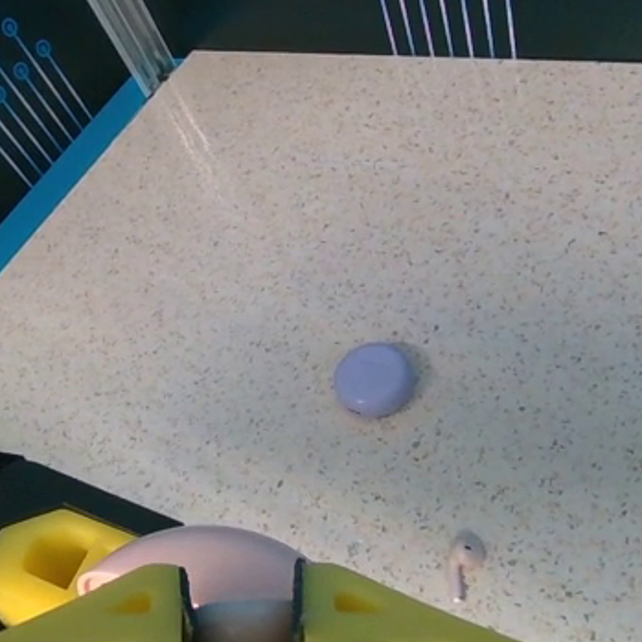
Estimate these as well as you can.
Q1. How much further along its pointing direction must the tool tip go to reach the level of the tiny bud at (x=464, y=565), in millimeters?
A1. 210 millimeters.

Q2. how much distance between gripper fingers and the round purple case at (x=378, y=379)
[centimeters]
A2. 35.5 centimeters.

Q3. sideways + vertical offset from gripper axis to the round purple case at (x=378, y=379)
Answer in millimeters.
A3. Right by 85 millimeters, down by 144 millimeters.

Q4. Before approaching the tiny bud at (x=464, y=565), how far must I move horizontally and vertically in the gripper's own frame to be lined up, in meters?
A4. Right by 0.116 meters, down by 0.194 meters.

